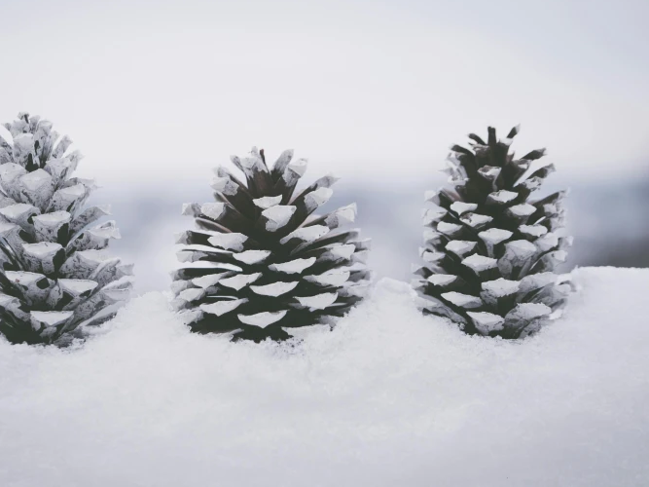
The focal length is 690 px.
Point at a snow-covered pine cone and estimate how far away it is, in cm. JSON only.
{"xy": [43, 242], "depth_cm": 26.5}
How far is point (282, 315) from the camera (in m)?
0.260
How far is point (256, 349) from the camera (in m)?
0.260
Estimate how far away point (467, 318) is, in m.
0.282
